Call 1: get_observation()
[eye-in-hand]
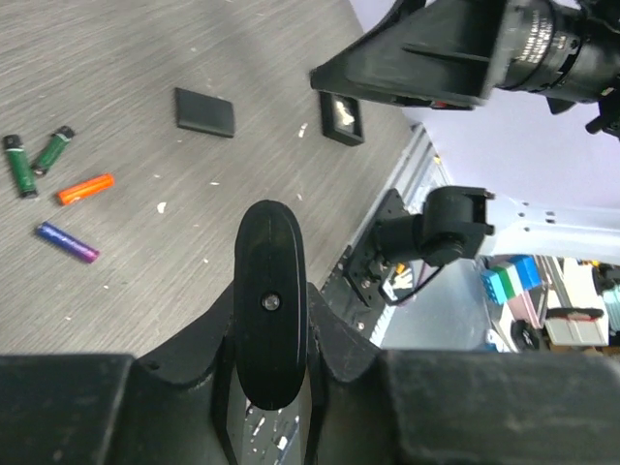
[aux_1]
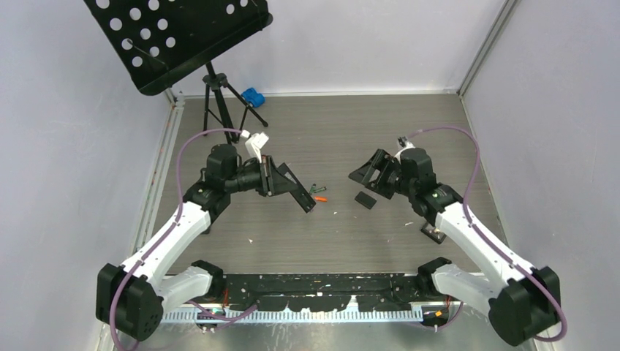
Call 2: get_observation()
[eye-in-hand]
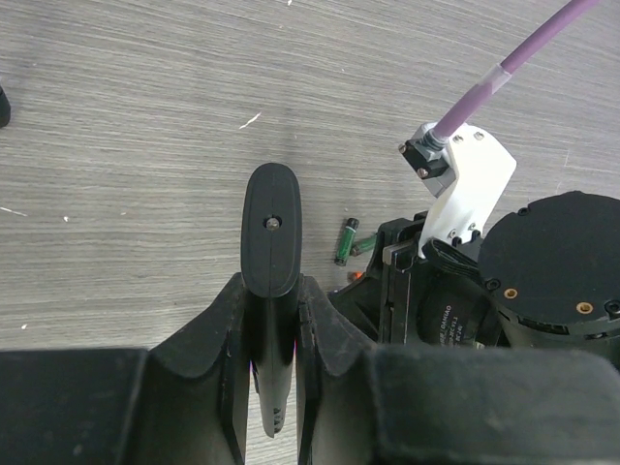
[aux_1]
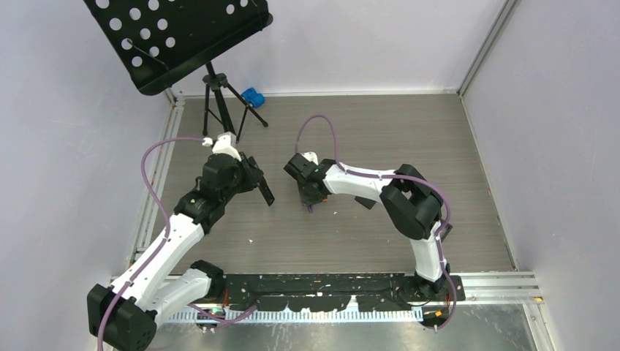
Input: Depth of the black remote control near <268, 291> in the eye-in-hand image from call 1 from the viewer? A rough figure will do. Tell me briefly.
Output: Maybe 9 centimetres.
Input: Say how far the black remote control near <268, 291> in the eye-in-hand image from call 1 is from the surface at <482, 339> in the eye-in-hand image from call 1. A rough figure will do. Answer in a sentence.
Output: It comes to 84 centimetres.
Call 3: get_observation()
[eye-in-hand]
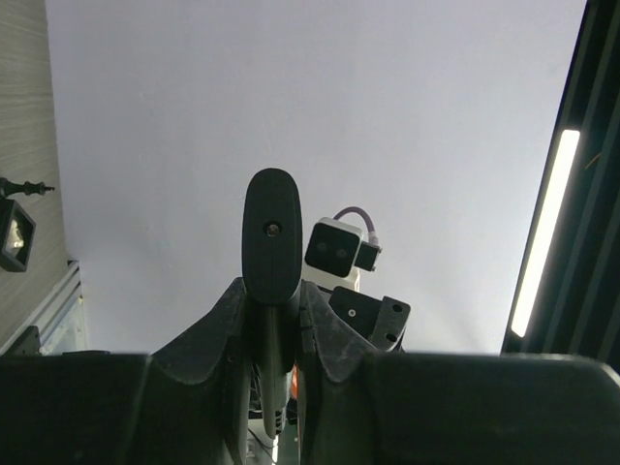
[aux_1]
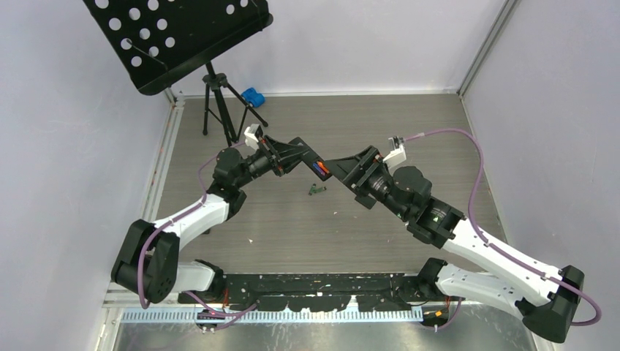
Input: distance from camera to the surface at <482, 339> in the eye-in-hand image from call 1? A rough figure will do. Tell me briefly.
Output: Around 83 centimetres.
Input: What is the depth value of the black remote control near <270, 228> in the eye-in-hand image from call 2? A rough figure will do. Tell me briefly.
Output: Maybe 10 centimetres.
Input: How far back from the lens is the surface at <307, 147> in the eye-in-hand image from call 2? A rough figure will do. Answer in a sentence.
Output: I'd estimate 37 centimetres.
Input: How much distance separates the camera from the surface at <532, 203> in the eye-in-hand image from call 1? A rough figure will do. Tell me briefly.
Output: Roughly 51 centimetres.
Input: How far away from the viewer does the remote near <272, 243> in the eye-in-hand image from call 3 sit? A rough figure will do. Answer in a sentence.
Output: I'd estimate 10 centimetres.
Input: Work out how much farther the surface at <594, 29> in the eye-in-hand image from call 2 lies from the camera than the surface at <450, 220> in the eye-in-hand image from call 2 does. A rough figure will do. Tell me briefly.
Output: Estimated 39 centimetres.
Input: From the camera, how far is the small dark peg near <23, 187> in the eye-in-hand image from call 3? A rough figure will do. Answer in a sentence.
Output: I'd say 47 centimetres.
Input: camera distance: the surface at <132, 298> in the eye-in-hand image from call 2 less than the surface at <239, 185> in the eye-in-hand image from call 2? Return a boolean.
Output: true
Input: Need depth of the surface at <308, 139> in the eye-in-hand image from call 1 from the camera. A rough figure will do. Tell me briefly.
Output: Looks like 53 centimetres.
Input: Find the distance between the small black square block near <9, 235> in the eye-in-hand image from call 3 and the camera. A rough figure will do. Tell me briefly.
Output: About 47 centimetres.
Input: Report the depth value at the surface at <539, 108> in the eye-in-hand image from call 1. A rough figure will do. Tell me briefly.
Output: Maybe 70 centimetres.
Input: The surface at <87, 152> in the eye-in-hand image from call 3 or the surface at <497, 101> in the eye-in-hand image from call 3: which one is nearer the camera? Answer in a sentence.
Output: It's the surface at <87, 152> in the eye-in-hand image from call 3.
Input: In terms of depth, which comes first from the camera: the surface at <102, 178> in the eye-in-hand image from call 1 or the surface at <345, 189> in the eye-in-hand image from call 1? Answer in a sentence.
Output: That's the surface at <102, 178> in the eye-in-hand image from call 1.
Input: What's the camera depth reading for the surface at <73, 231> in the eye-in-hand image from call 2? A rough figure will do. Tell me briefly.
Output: Looks like 27 centimetres.
